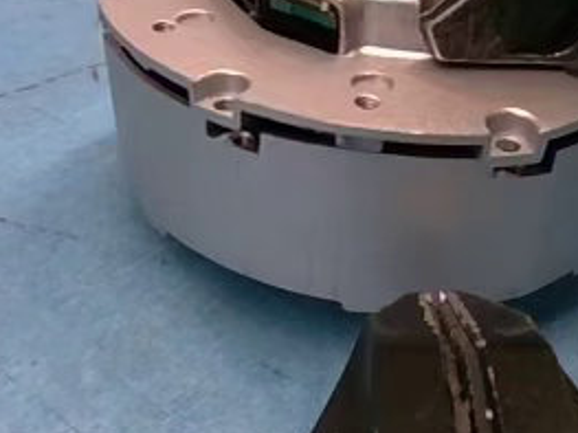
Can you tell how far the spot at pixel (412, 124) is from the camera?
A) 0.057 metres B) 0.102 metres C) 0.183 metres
B
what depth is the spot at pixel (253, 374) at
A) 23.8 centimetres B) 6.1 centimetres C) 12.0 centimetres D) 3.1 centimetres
C
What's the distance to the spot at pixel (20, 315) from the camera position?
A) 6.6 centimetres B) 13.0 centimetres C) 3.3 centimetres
B
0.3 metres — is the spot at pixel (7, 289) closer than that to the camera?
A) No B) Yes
B
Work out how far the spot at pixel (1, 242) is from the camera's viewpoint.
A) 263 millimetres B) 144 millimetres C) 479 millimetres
B
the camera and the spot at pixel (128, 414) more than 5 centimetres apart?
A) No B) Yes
B
